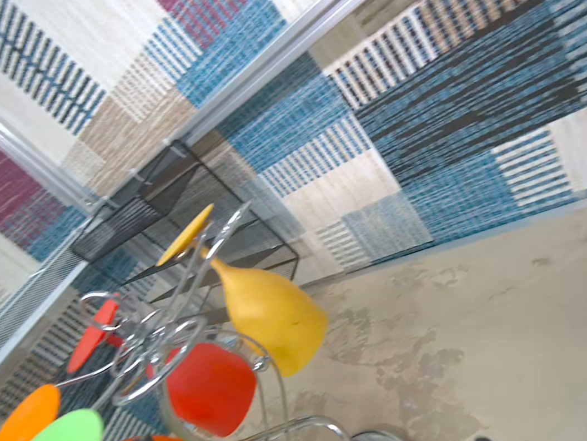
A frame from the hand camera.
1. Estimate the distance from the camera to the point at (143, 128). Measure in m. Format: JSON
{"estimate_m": 0.714}
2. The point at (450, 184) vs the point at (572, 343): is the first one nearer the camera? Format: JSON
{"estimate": false}
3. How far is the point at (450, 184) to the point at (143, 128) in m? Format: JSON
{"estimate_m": 0.546}
